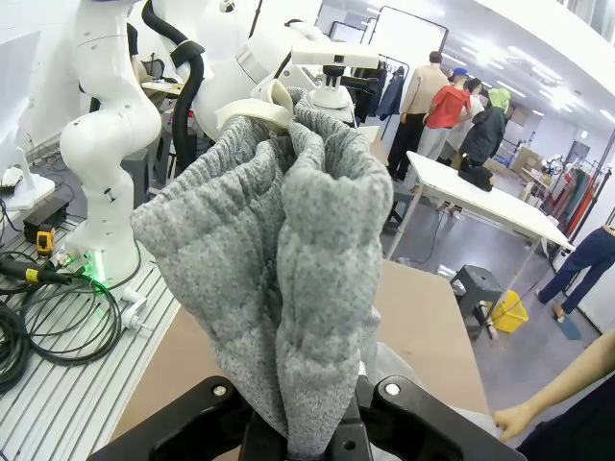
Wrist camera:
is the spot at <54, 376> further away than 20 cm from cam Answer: yep
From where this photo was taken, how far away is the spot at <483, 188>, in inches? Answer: roughly 76.5 in
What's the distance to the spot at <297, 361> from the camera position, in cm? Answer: roughly 7.2 cm
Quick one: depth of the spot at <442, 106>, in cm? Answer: roughly 341.2 cm
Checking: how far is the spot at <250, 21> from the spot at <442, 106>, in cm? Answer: roughly 227.7 cm
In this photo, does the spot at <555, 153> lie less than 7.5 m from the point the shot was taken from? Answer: yep
